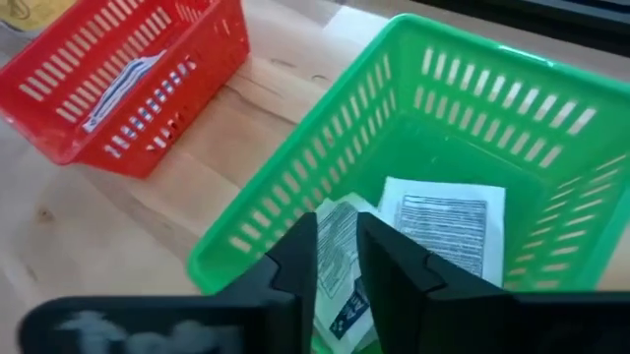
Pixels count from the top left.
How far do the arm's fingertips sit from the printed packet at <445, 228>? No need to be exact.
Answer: 6 centimeters
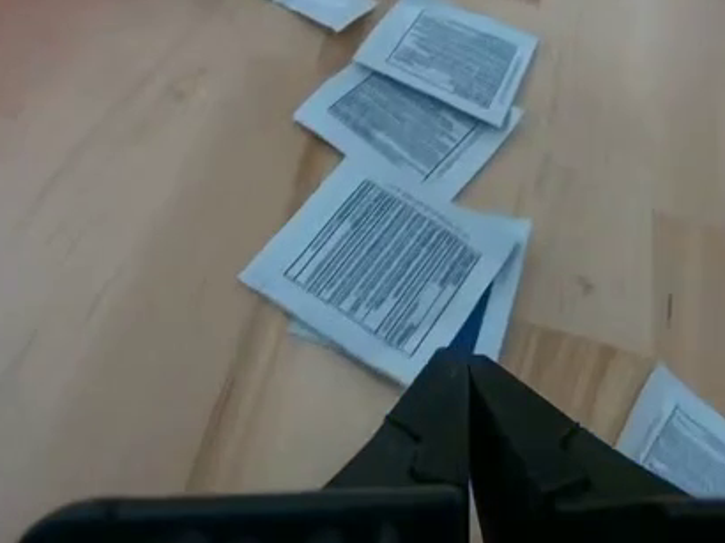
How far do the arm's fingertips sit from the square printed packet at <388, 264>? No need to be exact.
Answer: 4 centimeters
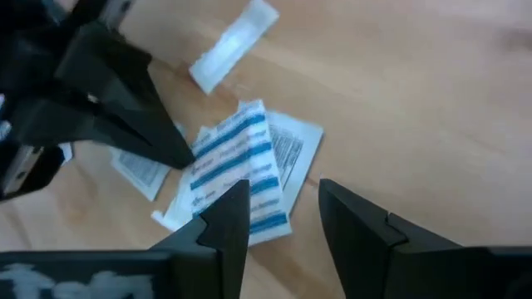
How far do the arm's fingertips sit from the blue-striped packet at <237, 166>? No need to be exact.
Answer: 4 centimeters
